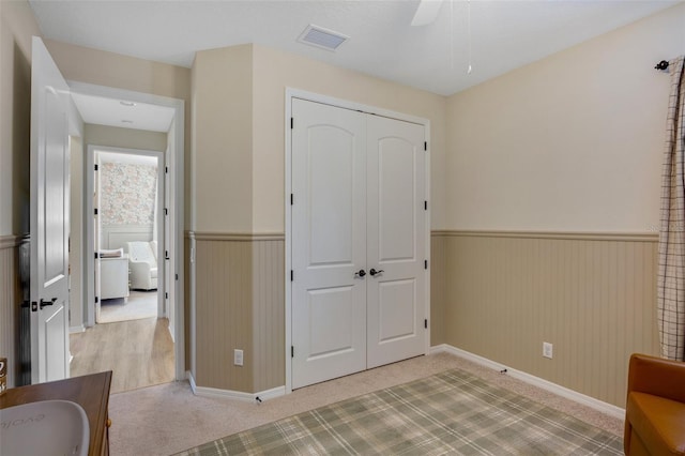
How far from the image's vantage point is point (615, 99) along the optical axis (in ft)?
7.70

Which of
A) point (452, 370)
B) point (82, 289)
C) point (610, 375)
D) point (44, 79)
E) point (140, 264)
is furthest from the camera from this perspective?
point (140, 264)

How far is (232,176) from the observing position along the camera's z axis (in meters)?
2.59

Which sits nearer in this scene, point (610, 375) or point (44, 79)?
point (44, 79)

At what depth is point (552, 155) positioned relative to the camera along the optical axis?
271 centimetres

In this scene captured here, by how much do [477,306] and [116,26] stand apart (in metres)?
3.62

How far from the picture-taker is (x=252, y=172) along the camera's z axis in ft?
8.39

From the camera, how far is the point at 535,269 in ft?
9.27

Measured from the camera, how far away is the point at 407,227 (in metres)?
3.33

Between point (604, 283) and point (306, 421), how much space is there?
2247 mm

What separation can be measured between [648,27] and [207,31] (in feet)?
9.38

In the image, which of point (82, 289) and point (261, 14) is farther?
point (82, 289)

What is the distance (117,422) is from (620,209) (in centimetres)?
365

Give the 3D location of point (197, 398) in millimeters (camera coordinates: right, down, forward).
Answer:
(-1085, 1277, 2592)

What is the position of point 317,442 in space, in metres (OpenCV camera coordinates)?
(-0.15, 1.28, 2.06)

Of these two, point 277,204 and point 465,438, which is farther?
point 277,204

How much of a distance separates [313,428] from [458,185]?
99.6 inches

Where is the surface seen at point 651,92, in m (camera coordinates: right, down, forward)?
(1.95, -0.85, 2.19)

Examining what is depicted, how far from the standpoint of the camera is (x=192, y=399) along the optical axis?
2580 millimetres

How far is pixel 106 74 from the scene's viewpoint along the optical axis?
8.57ft

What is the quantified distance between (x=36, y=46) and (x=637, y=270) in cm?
377

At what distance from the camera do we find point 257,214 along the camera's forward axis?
2.58 metres

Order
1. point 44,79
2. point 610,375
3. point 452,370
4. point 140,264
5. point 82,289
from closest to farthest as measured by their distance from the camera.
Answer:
point 44,79 → point 610,375 → point 452,370 → point 82,289 → point 140,264
